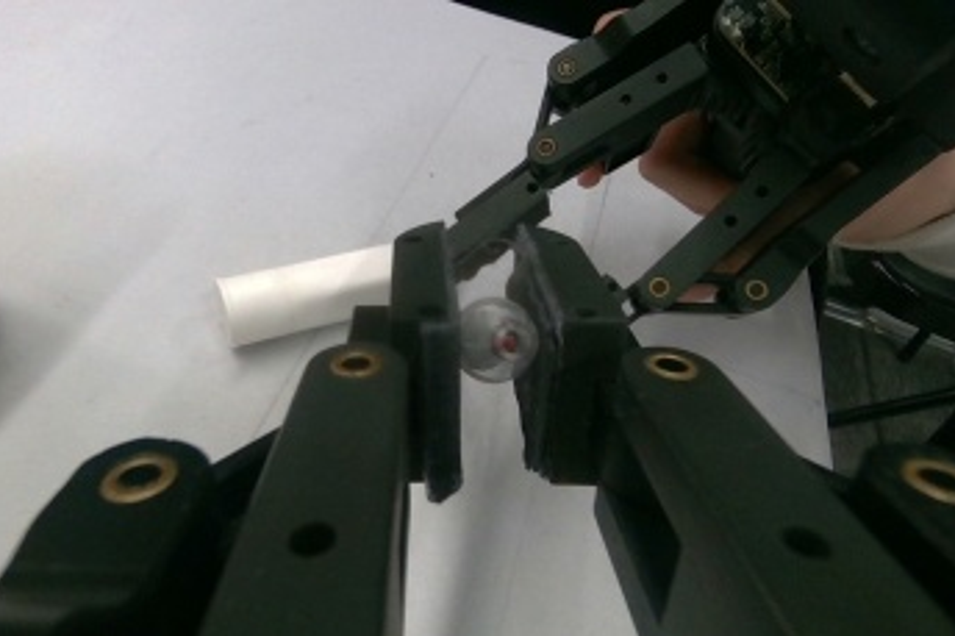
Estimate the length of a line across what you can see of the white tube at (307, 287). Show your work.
Real size ≈ 2.2 cm
Edge pixels: (303, 264), (316, 327)
Size in pixels = √((316 − 303)² + (327 − 264)²) = 64 px
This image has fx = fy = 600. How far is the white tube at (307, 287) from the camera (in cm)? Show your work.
Distance = focal length × real size / size in pixels = 600 × 2.2 / 64 = 20.6 cm
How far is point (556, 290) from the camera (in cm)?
9.6
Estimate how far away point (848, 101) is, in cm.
14.4
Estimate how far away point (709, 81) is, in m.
0.161
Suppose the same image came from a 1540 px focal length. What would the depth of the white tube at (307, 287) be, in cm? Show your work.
Distance = focal length × real size / size in pixels = 1540 × 2.2 / 64 = 52.9 cm
